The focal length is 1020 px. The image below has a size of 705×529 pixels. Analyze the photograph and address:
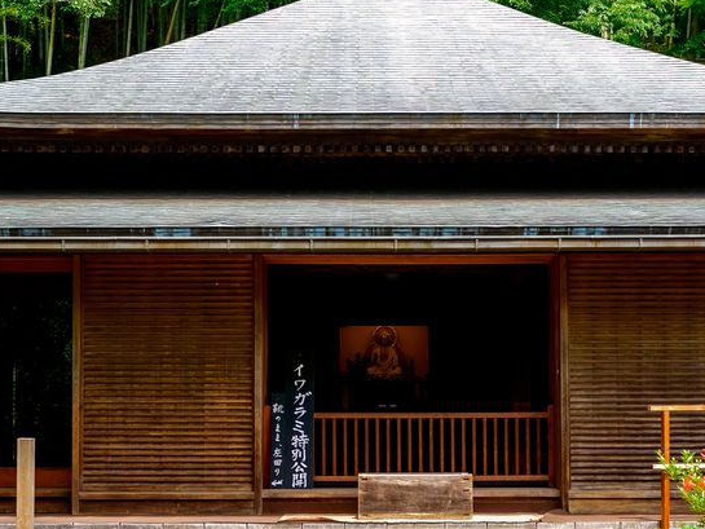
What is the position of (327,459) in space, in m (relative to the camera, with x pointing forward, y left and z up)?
(10.36, 0.25, -1.98)

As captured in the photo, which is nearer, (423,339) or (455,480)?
(455,480)

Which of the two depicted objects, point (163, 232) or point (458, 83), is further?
point (458, 83)

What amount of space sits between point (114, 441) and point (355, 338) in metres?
4.26

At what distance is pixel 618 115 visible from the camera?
9599 millimetres

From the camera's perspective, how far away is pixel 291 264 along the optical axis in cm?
1039

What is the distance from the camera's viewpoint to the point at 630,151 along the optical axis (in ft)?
33.4

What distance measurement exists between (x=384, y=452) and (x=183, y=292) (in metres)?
3.36

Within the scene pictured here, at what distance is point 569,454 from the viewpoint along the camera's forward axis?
8.83 meters

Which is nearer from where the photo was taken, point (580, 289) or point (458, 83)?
point (580, 289)

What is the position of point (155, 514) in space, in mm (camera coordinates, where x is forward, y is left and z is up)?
(8963, 1705, -2171)

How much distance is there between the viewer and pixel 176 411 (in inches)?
355

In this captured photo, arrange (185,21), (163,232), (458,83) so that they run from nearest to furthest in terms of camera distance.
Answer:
(163,232), (458,83), (185,21)

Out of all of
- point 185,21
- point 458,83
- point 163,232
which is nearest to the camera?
point 163,232

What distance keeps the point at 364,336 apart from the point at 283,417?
3.64 meters

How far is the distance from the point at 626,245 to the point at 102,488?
4930mm

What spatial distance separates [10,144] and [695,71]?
7.37 meters

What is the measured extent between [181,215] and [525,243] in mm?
3023

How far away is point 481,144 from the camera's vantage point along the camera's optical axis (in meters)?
10.0

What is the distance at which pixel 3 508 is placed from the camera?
911 cm

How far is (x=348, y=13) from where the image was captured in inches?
524

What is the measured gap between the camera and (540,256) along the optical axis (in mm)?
9119

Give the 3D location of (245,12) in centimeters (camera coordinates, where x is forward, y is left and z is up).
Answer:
(2532, 262, 619)
